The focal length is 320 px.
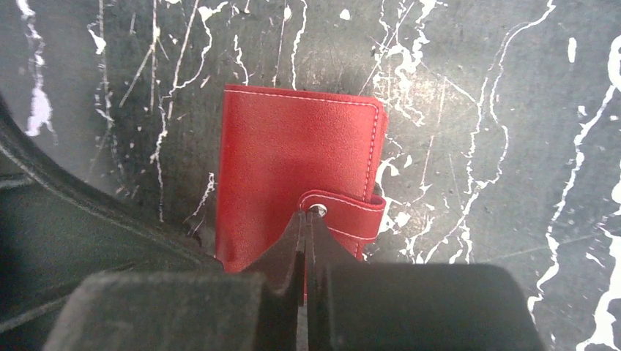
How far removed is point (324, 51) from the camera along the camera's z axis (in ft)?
0.491

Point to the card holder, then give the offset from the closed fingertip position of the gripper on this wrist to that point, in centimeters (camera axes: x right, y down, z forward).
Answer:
(293, 153), offset (-0.6, -3.0, -0.3)

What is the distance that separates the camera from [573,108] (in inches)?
5.74

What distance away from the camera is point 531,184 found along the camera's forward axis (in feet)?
0.511

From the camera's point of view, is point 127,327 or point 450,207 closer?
point 127,327

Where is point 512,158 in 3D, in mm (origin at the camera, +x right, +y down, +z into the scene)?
(98, -10, 154)

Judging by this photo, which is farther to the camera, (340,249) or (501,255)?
(501,255)

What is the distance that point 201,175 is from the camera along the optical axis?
170 mm

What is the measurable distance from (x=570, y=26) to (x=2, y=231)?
0.230 meters

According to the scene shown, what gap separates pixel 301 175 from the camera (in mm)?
148

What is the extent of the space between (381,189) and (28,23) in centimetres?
19.8

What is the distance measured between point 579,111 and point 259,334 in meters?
0.178

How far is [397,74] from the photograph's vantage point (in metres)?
0.149

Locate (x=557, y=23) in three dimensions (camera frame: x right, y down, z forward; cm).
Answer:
(10.9, -6.8, 13.8)

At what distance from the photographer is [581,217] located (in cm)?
15.7

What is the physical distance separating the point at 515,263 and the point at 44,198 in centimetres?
20.9

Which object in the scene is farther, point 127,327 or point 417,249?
point 417,249

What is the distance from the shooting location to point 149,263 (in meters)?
0.129
